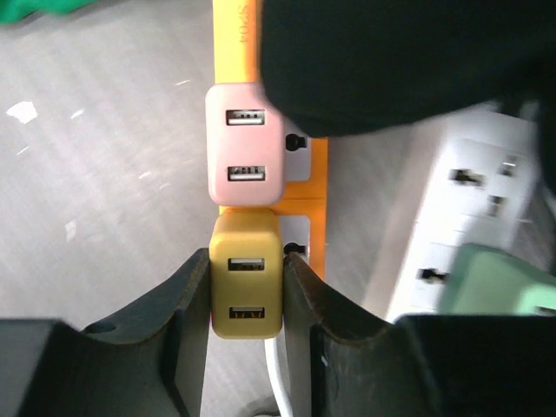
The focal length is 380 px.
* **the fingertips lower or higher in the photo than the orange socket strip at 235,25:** lower
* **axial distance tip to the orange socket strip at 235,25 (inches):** 2
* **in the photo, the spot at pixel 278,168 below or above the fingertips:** above
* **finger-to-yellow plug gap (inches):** 1
